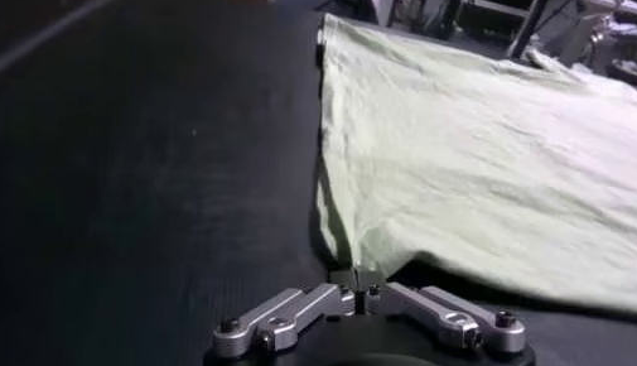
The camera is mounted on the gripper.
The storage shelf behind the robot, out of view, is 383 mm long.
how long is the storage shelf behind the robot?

383 mm

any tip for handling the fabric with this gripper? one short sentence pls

Keep a firm pinch on the corner and move slowly so the fabric doesn't slip or bunch up.

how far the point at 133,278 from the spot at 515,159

32.2 cm

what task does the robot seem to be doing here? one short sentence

It seems to be gripping a piece of fabric by its corner, perhaps to fold or spread it.

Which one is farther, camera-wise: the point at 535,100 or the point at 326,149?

the point at 535,100

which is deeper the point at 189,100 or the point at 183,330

the point at 189,100

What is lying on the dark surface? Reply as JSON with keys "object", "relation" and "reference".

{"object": "pale cloth", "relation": "on", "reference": "dark surface"}

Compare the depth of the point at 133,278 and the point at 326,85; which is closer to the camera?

the point at 133,278

